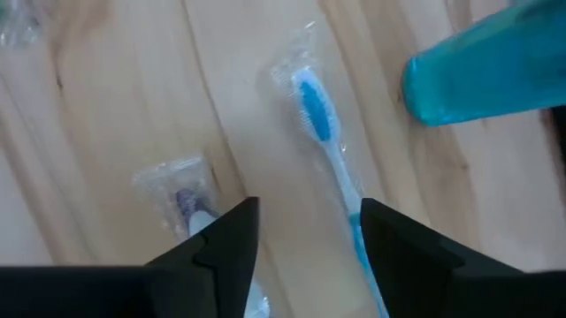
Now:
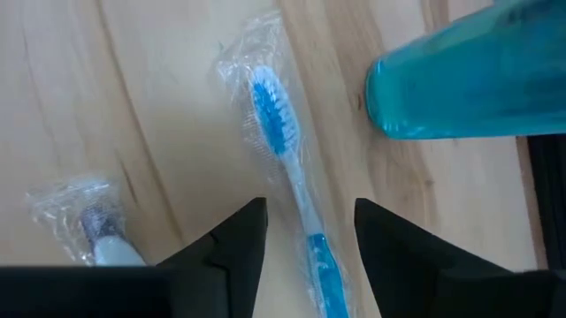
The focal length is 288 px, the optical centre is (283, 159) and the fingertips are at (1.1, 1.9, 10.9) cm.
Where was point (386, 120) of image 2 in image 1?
[423, 110]
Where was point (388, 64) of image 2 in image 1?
[423, 60]
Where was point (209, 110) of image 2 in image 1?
[266, 106]
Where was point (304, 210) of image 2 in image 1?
[346, 192]
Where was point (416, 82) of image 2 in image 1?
[451, 73]
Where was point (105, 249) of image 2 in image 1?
[198, 222]
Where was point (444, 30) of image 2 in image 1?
[472, 28]
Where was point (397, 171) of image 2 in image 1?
[435, 157]
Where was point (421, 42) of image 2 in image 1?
[452, 40]
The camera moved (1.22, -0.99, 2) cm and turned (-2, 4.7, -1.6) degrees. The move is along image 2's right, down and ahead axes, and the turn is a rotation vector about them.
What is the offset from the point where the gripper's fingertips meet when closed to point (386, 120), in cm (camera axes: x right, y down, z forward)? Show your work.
Match in image 1: (423, 110)
Lens distortion: small
With the camera's turn undone = (423, 110) rotated by (2, -4.7, 1.6) degrees = (397, 105)
Disparity in y = 105 - 120 = -15 px
Pixels from centre = 105 - 159 = -54 px
Depth = (focal length · move down - pixels from centre · move ahead) / disparity = (288 · (-0.99) - (-54) · 2) / (-15) = (-285.12 - (-108)) / (-15) = -177.12 / (-15) = 11.8 cm
Right of the camera = (x - centre x) · depth / focal length = (386 - 283) · 11.8 / 288 = 4.2 cm
Down from the camera = (y - centre y) · depth / focal length = (120 - 159) · 11.8 / 288 = -1.6 cm
Offset = (right, down, depth) - fingertips = (4.2, -1.6, 11.8) - (1.1, 1.9, 10.9) = (3.1, -3.5, 0.9) cm
Is that point where the fingertips would close? no
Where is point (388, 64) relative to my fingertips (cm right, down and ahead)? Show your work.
Match in image 1: (423, 60)
Lens distortion: small, but the shift is too small to rely on once the turn is undone
Estimated depth ≈ 11.0 cm
Right of the camera = (x - centre x) · depth / focal length = (388 - 283) · 11.0 / 288 = 4.0 cm
Down from the camera = (y - centre y) · depth / focal length = (64 - 159) · 11.0 / 288 = -3.6 cm
Offset = (right, down, depth) - fingertips = (4.0, -3.6, 11.0) - (1.1, 1.9, 10.9) = (2.9, -5.5, 0.1) cm
Is that point where the fingertips would close? no
